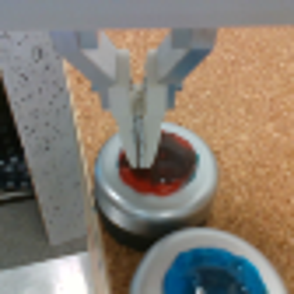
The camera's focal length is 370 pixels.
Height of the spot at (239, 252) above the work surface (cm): 3.9
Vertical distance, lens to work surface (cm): 18.9
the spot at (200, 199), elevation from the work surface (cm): 3.5
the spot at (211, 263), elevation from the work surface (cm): 4.4
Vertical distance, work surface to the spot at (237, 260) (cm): 4.4
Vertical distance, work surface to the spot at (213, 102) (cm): 0.0
